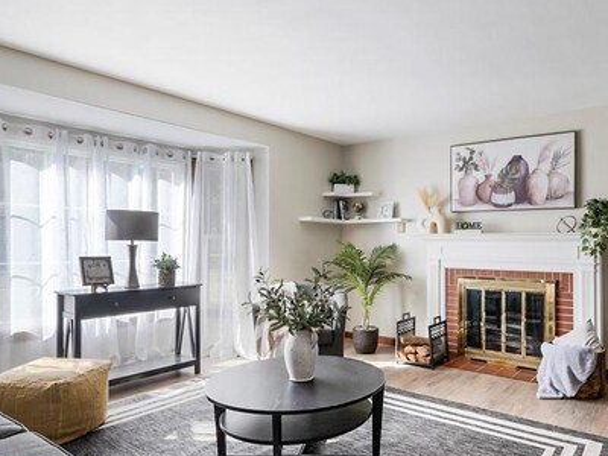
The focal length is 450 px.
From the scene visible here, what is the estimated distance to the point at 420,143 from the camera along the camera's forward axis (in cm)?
496

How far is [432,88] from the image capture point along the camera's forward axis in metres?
3.49

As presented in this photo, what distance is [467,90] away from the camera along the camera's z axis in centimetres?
348

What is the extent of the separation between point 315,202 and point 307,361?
10.4 ft

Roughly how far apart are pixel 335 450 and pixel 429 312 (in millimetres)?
2445

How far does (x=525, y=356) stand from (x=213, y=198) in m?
3.52

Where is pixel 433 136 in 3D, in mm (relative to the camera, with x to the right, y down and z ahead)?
(1455, -1012, 4852)

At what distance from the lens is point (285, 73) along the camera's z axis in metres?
3.35

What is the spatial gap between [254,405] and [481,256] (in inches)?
118

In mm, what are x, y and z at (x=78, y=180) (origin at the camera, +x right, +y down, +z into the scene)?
(-1898, -391, 4280)

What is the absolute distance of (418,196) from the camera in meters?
4.91

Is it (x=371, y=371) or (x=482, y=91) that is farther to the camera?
(x=482, y=91)

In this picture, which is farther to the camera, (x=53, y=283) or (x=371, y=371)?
(x=53, y=283)

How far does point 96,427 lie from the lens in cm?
297

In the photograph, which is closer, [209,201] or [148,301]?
[148,301]

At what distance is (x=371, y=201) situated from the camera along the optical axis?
539 centimetres

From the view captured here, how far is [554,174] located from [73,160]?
428cm

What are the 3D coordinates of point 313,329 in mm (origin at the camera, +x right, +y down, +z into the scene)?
(64, 549, 2396)

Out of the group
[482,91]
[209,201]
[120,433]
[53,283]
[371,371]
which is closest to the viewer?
[371,371]

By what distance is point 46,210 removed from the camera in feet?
13.6

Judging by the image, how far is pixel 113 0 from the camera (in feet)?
8.25

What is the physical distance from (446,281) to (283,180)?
2.07m

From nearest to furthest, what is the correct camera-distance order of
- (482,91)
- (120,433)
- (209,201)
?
(120,433) → (482,91) → (209,201)
